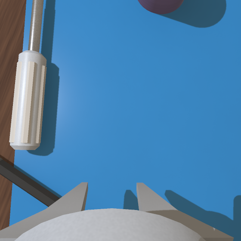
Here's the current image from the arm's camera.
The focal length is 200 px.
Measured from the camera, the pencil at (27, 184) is 14.6 cm away.
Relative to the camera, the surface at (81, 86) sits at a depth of 16.5 cm.
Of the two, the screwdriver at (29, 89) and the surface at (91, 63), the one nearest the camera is the screwdriver at (29, 89).
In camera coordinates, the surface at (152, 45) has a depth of 17.1 cm.
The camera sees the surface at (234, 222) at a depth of 15.5 cm.
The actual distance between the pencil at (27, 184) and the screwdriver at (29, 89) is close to 6.8 cm.
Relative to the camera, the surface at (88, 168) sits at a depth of 15.7 cm.
